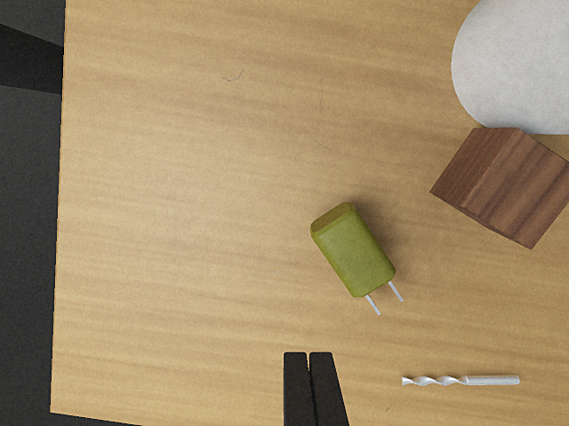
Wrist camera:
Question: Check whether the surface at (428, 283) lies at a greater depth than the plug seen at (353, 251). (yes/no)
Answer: yes

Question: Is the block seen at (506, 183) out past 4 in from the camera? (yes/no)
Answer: yes

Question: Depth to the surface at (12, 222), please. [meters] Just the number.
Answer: 1.058

